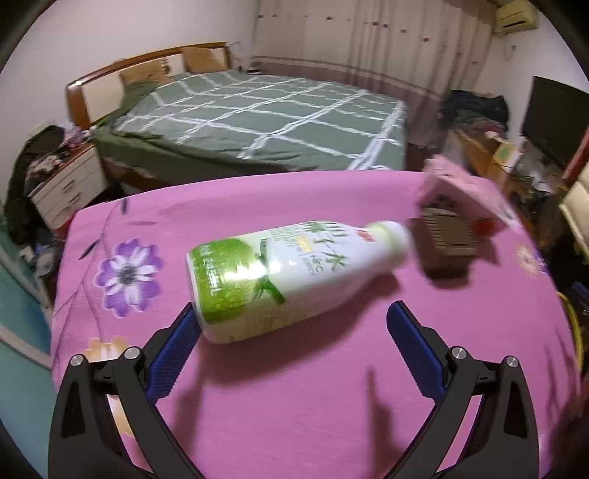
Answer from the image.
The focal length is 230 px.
Query: Please compare the surface at (458, 95) and the surface at (190, 118) and say which is nearer to the camera. Reply in plain English.
Result: That's the surface at (190, 118).
Query: How far is the surface at (346, 260) from me, looking through this camera in m? No need to be exact. Reply in plain English.
Result: Approximately 0.13 meters.
Query: Looking at this photo, is the surface at (137, 104) or the surface at (138, 321) farther from where the picture was taken? Reply in plain English.
Result: The surface at (137, 104), by depth.
Query: Given the surface at (233, 119) and the surface at (280, 349), return the one farther from the camera. Reply in plain English.
Result: The surface at (233, 119) is deeper.
Query: Not the pixel distance, the real one: how far is the surface at (137, 104) from the surface at (233, 119) in m? No need to be exact. Reply in plain English.
Result: Around 0.93 meters, point to point.
Query: Any idea how far the surface at (280, 349) is from the surface at (190, 118) in m? No need to be exact. Reply in plain English.
Result: Roughly 1.10 meters.
